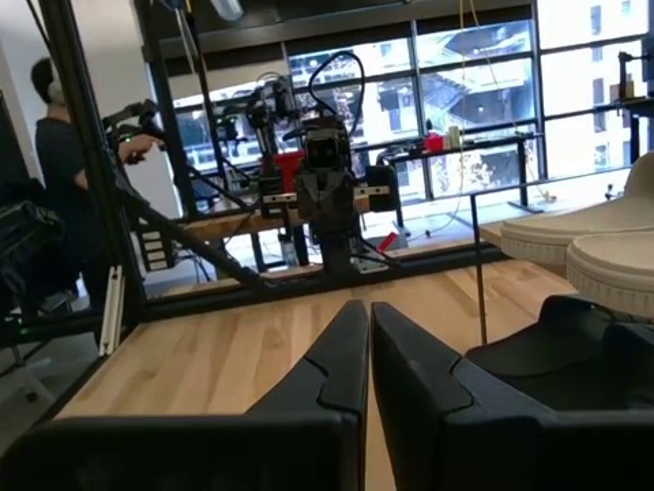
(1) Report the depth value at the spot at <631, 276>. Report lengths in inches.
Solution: 8.4 in, roughly.
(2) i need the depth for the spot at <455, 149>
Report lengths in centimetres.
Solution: That's 377.0 cm.
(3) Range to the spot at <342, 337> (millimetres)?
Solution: Depth: 84 mm.
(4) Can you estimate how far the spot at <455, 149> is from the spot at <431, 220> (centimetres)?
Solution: It comes to 63.7 cm.
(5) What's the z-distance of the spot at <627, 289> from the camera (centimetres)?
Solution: Approximately 21.5 cm.
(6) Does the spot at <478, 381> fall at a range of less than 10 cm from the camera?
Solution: Yes
